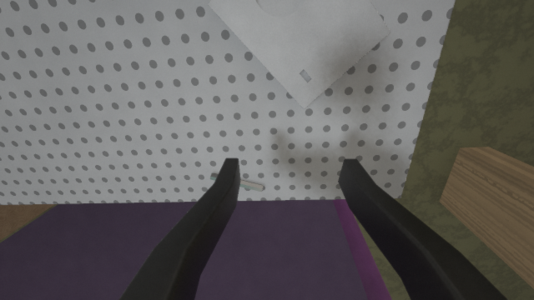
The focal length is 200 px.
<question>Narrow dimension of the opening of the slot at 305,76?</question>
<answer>4 mm</answer>
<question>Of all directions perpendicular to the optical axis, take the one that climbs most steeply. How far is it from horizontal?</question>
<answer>26 degrees</answer>
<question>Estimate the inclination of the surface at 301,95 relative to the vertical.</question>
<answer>90 degrees</answer>
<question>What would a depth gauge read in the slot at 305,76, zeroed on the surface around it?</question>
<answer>4 mm</answer>
